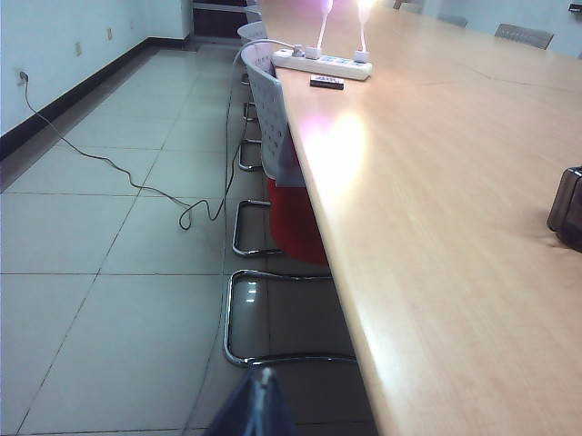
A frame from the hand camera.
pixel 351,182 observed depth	0.5 m
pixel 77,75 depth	3.2 m
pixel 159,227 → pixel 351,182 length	1.5 m
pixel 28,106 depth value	2.6 m
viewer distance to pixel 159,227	1.8 m
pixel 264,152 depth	0.9 m
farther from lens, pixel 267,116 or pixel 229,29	pixel 229,29
